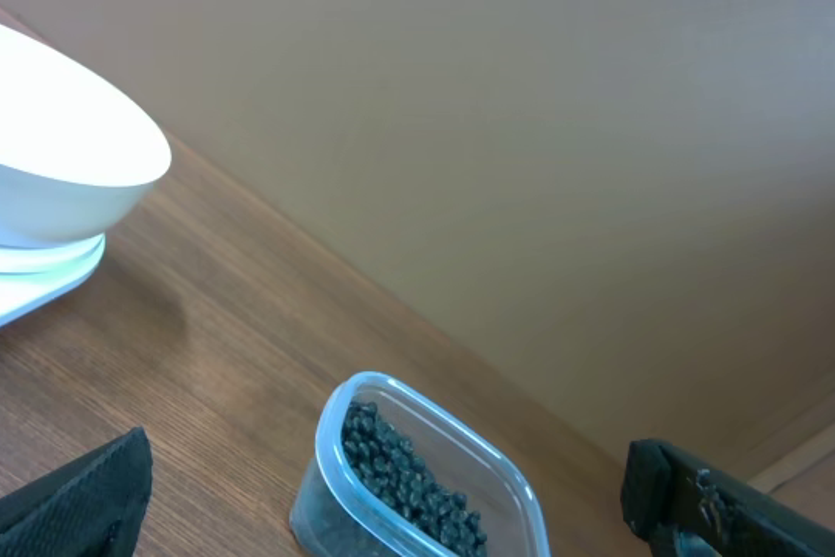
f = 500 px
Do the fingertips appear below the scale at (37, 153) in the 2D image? yes
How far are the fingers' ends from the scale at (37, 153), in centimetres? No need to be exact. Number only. 36
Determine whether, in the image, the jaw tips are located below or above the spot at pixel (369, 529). above
